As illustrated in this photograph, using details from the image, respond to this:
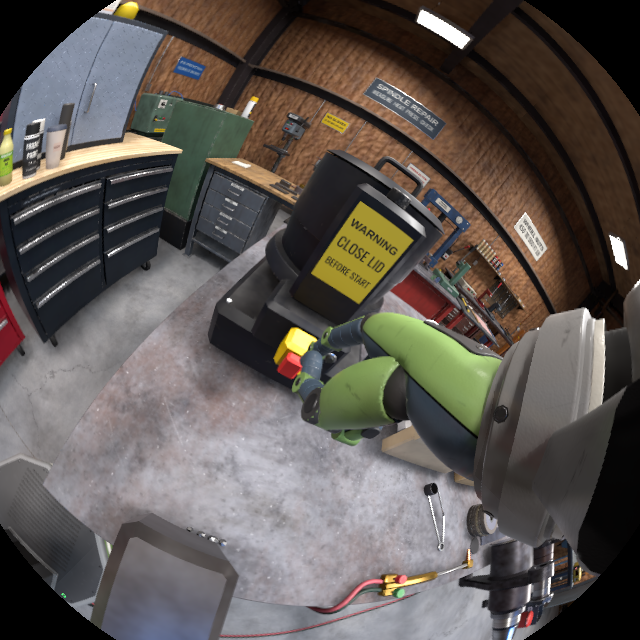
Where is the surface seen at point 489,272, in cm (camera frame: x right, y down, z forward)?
(329.8, -92.4, 353.6)

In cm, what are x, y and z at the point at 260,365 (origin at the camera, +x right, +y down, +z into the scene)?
(-11.2, 8.6, 41.5)

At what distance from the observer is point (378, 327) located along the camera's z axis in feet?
0.346

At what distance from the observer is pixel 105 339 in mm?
926

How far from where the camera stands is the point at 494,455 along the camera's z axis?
0.107 ft

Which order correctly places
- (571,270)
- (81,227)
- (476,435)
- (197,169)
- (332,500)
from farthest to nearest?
(571,270)
(197,169)
(81,227)
(332,500)
(476,435)

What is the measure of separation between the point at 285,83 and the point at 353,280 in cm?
433.1

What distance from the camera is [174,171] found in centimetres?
131.8

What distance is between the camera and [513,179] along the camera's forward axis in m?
2.410

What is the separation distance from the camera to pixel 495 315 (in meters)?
4.006

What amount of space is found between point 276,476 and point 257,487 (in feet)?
0.131

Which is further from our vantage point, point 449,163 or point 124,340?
point 449,163

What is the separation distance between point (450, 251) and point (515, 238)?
1.660 metres

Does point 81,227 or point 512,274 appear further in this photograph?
point 512,274

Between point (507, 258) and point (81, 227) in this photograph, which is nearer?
point (81, 227)

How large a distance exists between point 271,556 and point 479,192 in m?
4.532

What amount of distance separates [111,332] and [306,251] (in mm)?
1392

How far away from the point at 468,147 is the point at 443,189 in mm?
931

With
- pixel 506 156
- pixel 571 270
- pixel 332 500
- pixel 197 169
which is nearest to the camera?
pixel 332 500

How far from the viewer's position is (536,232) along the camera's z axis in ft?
9.032

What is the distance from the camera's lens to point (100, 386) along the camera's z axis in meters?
0.768

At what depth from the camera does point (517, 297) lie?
3446mm

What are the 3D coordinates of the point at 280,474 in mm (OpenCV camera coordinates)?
(-67, 263, 324)
